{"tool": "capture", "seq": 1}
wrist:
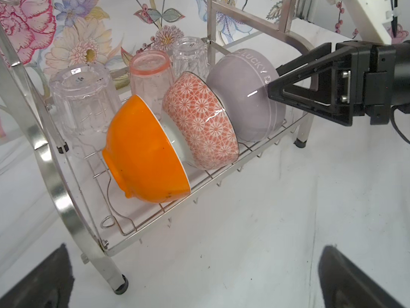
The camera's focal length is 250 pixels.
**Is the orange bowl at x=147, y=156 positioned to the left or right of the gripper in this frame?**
It's left for the orange bowl at x=147, y=156.

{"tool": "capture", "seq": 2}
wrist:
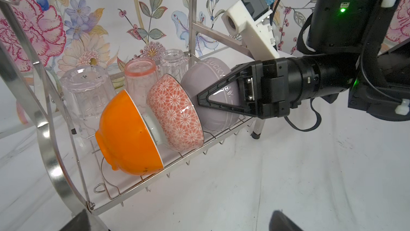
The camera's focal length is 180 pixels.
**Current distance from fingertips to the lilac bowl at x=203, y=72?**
21 centimeters from the fingertips.

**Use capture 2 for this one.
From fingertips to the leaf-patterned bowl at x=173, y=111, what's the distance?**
16 centimeters.

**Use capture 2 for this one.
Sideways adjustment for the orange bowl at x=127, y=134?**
It comes to 6 centimeters to the left.

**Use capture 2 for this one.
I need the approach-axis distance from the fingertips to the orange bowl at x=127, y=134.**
13 centimeters forward.

